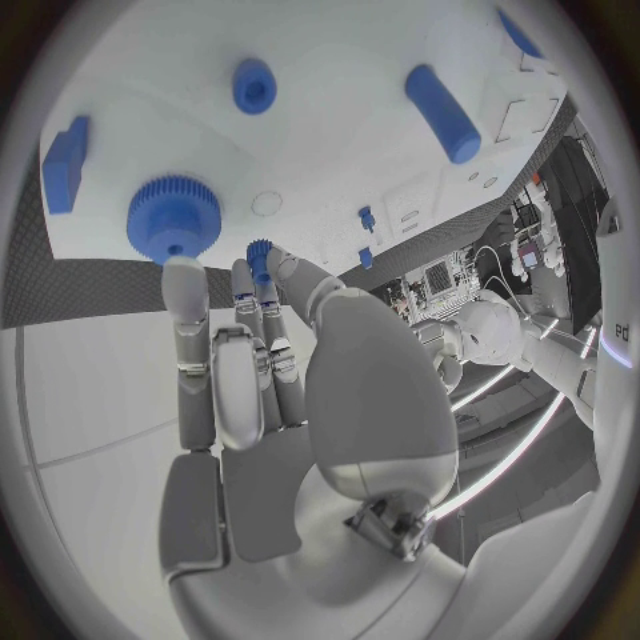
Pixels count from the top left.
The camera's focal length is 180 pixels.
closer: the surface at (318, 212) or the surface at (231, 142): The surface at (231, 142)
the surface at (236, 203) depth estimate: 11.0 centimetres
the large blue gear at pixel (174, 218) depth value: 7.5 centimetres
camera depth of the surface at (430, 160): 11.6 centimetres
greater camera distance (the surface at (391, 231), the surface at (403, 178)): The surface at (391, 231)
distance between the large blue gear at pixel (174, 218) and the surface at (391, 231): 25.2 centimetres
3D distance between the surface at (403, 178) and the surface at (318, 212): 8.6 centimetres
